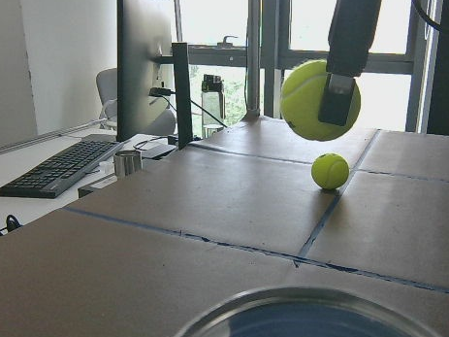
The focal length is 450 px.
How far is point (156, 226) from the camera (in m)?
0.670
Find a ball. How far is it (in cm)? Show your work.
Pixel: (330, 167)
Edge pixels: (311, 170), (348, 170)
Size in the image = 348 - 311 = 37 px
True size ≈ 6.5 cm
Depth = focal length * true size / size in the image = 450 * 6.5 / 37 = 79.1 cm
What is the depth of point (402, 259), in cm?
58.5
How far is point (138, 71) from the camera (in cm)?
105.7
